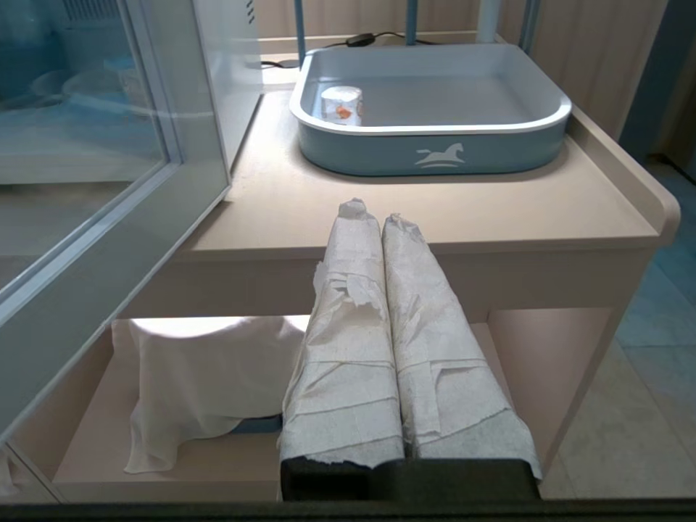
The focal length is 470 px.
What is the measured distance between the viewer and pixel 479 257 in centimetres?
47.3

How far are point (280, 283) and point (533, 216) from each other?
0.269 meters

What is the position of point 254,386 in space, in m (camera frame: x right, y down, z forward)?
(-0.151, 0.202, 0.760)

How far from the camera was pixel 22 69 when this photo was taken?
589 mm

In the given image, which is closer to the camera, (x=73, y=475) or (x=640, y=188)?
(x=640, y=188)

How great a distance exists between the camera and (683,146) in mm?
2111

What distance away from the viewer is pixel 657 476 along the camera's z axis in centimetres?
115.7

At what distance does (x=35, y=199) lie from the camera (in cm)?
52.7

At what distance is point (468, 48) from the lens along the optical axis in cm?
78.2

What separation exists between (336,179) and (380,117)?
19.8 centimetres

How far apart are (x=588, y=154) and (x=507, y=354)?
0.447 meters

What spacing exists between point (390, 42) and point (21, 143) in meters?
0.679

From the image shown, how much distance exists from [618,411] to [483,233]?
108.6 centimetres

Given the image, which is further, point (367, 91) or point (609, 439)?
point (609, 439)

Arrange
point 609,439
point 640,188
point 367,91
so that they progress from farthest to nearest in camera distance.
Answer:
point 609,439 > point 367,91 > point 640,188

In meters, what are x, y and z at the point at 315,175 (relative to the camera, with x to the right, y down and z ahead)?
(-0.039, -0.101, 0.567)

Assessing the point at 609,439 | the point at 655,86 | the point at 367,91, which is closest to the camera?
the point at 367,91

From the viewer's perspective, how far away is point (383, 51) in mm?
784

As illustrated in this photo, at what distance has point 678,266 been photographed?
1.660 metres

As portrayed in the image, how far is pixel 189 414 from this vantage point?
2.569 ft

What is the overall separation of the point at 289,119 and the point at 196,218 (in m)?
0.274

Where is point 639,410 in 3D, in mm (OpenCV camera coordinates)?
(780, 401, 1275)

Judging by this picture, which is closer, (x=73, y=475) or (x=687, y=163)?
(x=73, y=475)
